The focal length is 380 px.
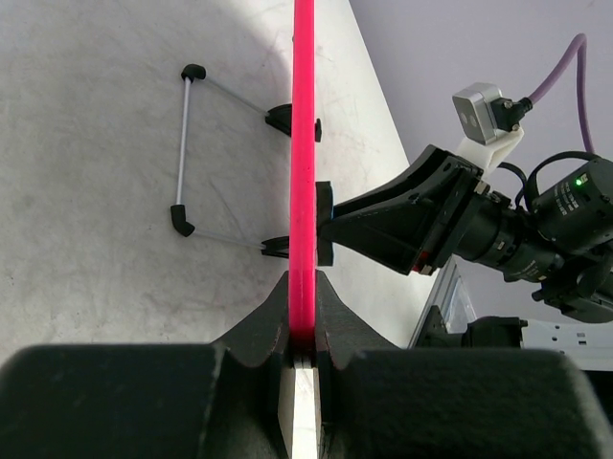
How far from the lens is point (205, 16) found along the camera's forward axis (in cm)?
37.2

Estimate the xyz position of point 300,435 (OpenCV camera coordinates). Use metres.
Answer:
(-0.008, 0.187, 0.348)

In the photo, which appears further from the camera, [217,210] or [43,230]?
[217,210]

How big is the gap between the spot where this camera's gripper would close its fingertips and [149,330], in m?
0.16

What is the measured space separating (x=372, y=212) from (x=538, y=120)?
53.7cm

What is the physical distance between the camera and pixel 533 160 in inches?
27.12

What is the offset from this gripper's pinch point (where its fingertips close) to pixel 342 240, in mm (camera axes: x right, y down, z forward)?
(30, -13, 165)

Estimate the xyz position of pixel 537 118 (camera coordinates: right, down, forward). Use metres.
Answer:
(0.406, -0.208, 0.659)

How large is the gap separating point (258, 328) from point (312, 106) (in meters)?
0.07

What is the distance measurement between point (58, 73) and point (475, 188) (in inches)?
11.97

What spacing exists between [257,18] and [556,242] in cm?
39.5

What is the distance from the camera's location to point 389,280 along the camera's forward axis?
1.883ft

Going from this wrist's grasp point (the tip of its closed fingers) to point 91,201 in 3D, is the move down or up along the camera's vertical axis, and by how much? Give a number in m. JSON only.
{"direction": "up", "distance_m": 0.040}

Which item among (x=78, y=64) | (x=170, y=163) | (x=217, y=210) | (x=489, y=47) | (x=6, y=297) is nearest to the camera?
(x=6, y=297)

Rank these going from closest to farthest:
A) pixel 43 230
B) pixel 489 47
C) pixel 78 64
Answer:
pixel 43 230
pixel 78 64
pixel 489 47

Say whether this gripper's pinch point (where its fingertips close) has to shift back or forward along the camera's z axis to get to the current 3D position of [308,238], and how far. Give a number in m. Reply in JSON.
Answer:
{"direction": "back", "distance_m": 0.046}

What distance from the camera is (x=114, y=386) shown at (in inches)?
1.24

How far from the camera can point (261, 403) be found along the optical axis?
5.3 centimetres

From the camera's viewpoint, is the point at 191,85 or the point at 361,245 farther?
the point at 191,85

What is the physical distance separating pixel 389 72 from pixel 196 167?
0.56 meters

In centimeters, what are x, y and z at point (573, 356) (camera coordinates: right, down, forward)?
(33.0, 15.1, 46.4)

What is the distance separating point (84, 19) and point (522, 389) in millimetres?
345

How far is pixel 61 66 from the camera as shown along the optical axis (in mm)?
250

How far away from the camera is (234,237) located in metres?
0.34

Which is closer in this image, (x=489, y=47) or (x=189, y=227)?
(x=189, y=227)

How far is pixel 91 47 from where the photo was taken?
0.27 m

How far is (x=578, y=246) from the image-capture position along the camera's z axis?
0.28 m
